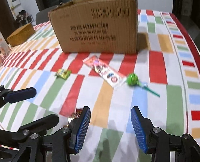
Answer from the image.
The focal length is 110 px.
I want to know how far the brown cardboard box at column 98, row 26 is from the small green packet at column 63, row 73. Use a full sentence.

The direct distance between the brown cardboard box at column 98, row 26 and the small green packet at column 63, row 73 works out to 0.146 meters.

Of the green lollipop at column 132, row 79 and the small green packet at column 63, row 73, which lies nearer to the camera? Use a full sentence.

Looking at the green lollipop at column 132, row 79 and the small green packet at column 63, row 73, the camera sits closer to the green lollipop.

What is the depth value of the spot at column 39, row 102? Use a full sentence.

The photo places the spot at column 39, row 102 at a depth of 0.248 meters.

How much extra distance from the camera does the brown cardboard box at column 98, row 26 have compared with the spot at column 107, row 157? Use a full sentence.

Seen from the camera, the brown cardboard box at column 98, row 26 lies further off than the spot at column 107, row 157 by about 0.090 meters.

